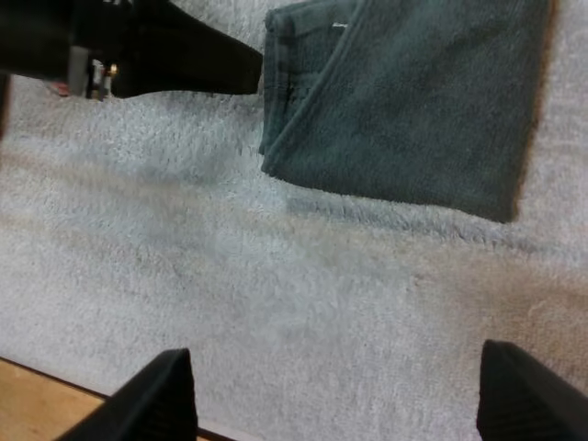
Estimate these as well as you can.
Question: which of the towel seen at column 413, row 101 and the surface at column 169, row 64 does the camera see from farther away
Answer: The towel seen at column 413, row 101

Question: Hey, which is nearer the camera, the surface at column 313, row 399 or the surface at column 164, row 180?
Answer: The surface at column 313, row 399

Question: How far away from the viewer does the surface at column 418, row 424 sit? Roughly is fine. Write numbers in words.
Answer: Twelve inches

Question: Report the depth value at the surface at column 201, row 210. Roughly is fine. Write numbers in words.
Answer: Fifteen inches

